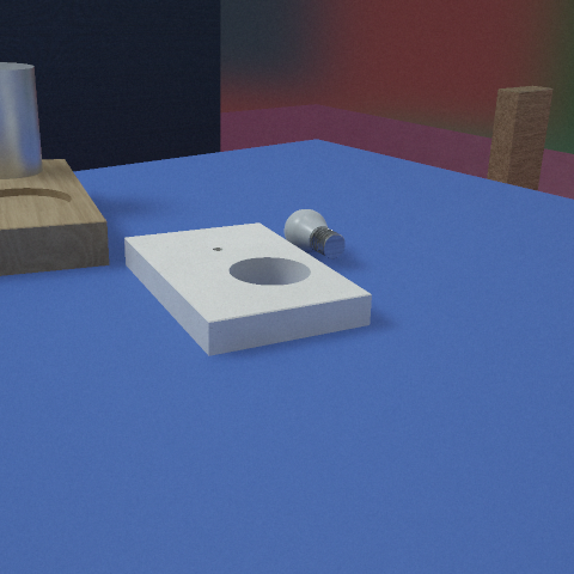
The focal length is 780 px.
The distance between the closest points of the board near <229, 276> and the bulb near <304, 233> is 0.9 cm.
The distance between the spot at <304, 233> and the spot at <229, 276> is 7.6 cm.
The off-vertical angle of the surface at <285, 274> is 0°.
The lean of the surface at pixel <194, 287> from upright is 90°.
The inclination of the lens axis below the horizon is 21°.
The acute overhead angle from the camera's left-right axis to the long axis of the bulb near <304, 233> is 61°.
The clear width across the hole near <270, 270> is 3.7 cm.
